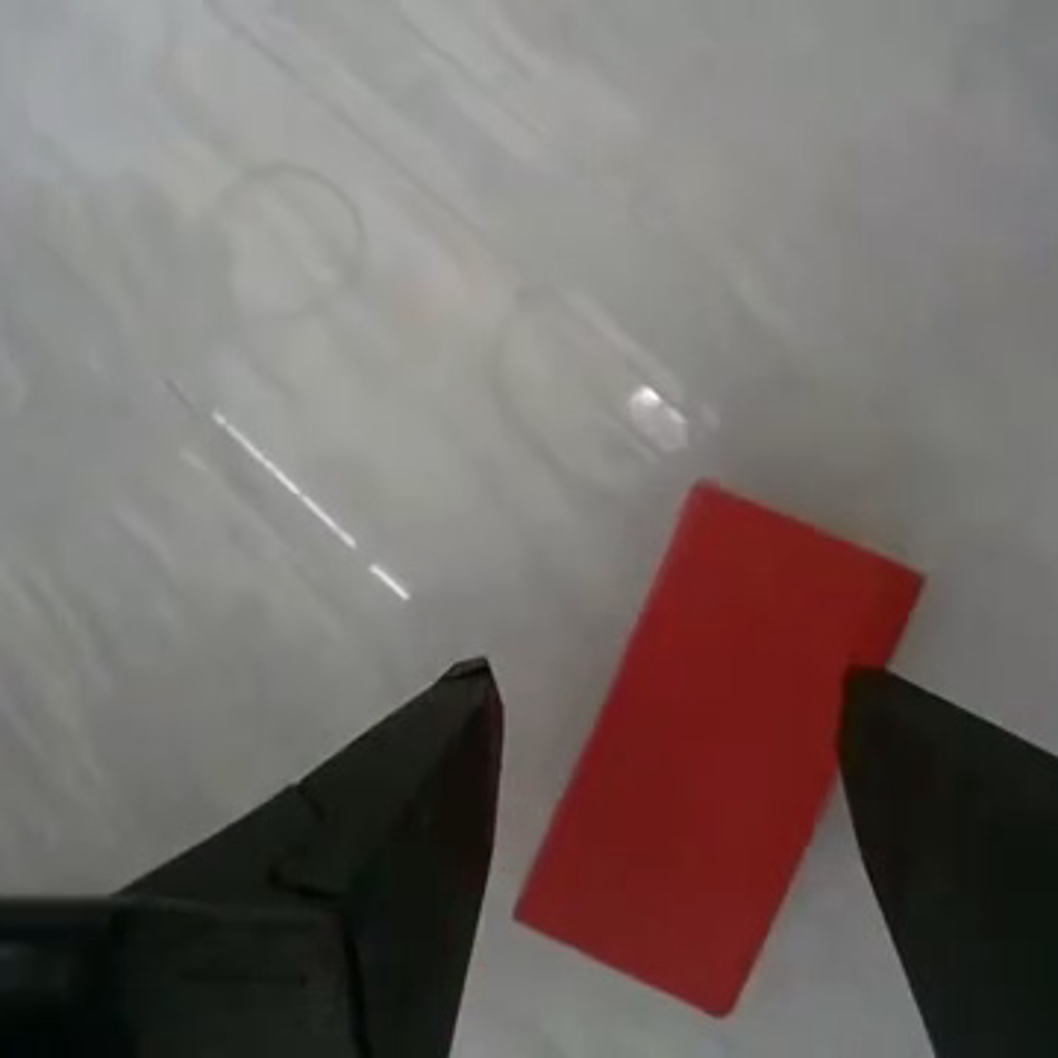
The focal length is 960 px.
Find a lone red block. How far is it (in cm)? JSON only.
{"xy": [718, 730], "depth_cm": 11.5}
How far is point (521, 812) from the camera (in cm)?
13.5
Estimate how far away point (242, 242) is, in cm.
14.0
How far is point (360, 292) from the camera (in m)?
0.137
